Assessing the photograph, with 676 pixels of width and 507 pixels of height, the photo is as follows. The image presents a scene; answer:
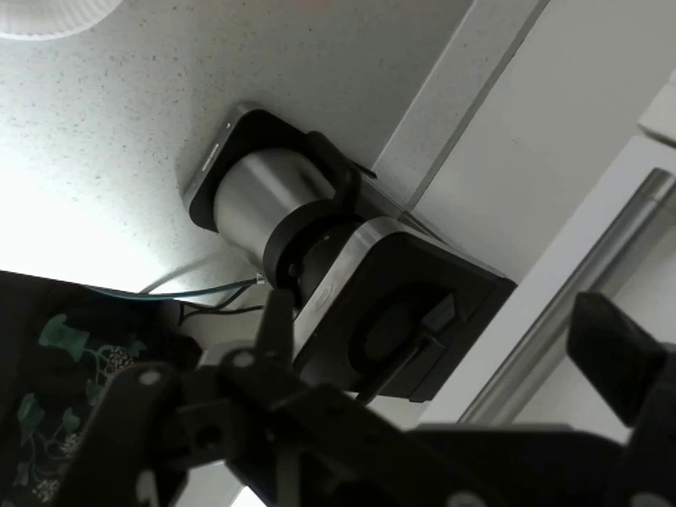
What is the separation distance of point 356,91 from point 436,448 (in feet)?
2.285

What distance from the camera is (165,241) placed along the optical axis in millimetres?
703

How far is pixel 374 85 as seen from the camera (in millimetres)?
745

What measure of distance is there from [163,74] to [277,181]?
0.570 ft

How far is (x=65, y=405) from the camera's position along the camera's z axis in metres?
1.043

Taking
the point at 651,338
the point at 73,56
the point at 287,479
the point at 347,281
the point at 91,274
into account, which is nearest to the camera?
the point at 287,479

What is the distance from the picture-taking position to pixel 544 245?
624 mm

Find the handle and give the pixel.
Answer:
[613, 239]

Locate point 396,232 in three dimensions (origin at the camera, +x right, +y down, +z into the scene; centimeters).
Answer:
(4.9, -1.8, 43.5)

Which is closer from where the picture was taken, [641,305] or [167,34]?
[641,305]

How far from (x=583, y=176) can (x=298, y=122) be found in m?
0.368

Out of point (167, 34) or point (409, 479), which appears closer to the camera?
point (409, 479)

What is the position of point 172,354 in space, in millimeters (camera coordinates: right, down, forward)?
(-336, 206, 1048)

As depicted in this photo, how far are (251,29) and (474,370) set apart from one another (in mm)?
507

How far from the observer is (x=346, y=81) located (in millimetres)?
718

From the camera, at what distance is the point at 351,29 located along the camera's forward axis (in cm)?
67.7

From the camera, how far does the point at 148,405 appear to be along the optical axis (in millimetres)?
98

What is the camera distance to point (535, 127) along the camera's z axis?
66.5 cm
